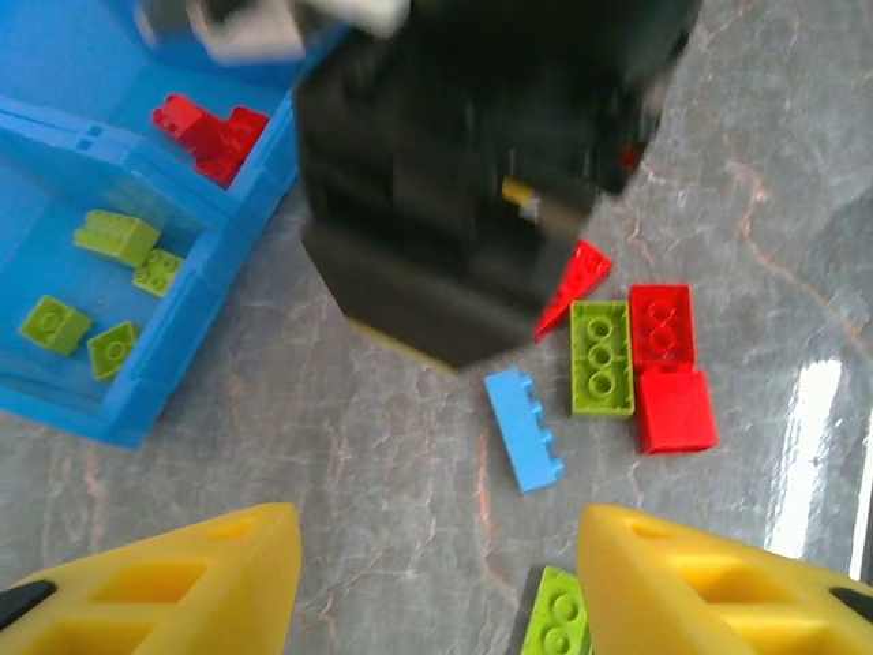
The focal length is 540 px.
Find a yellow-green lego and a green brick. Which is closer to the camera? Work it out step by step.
Yellow-green lego: pixel (123, 238), depth ≈ 37.9 cm
Green brick: pixel (602, 369), depth ≈ 29.7 cm
Compare the depths: 29.7 < 37.9
Closer to the camera: green brick
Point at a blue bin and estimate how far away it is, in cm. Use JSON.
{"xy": [83, 82], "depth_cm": 44.5}
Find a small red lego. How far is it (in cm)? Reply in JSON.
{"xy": [589, 266], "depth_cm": 31.8}
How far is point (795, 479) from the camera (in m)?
0.278
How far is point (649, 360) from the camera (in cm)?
29.1
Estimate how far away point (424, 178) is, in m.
0.101
